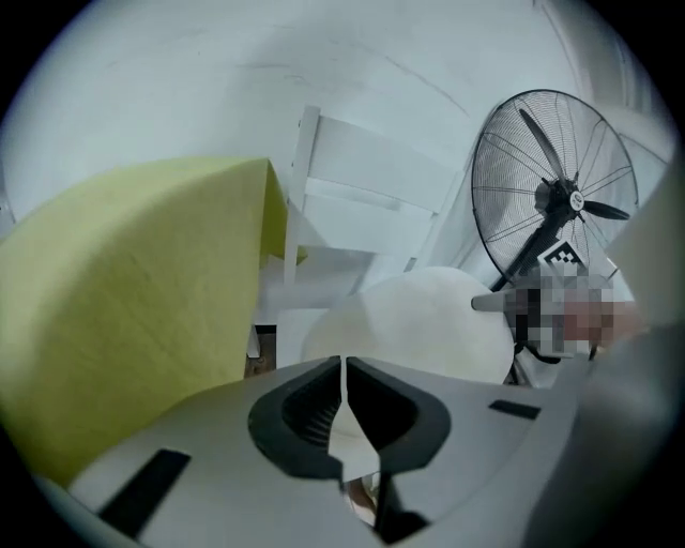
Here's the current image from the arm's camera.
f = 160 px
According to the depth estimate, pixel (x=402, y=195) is 30 cm from the camera.
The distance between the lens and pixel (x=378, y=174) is 27 cm.
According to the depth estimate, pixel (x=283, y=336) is 36 cm from the camera.
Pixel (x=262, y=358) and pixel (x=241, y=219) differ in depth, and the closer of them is pixel (x=241, y=219).
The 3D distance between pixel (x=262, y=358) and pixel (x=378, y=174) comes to 84 cm.
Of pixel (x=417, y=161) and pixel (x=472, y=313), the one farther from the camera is pixel (x=417, y=161).
